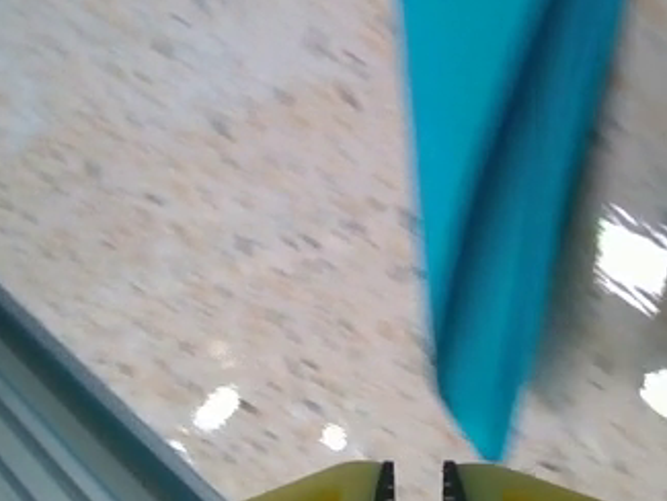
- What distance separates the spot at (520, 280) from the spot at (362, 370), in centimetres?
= 4.7
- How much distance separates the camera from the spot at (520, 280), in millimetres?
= 110
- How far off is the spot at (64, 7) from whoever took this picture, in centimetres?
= 19.8
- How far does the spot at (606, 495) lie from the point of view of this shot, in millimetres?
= 115
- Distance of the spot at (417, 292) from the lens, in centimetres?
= 13.3
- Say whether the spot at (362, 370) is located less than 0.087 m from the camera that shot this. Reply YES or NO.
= NO
